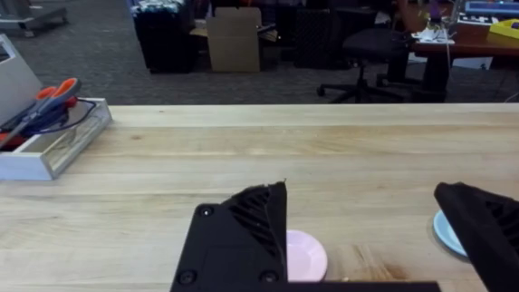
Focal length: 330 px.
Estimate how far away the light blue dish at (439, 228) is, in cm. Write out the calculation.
Real size ≈ 5.0 cm
Edge pixels: (435, 216), (457, 253)
Apparent size = √((457 − 435)² + (253 − 216)²) = 43 px
Distance from the camera = focal length × real size / apparent size = 330 × 5.0 / 43 = 38.4 cm
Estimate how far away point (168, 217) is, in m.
0.410
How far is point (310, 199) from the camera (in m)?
0.436
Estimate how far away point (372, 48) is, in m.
1.935
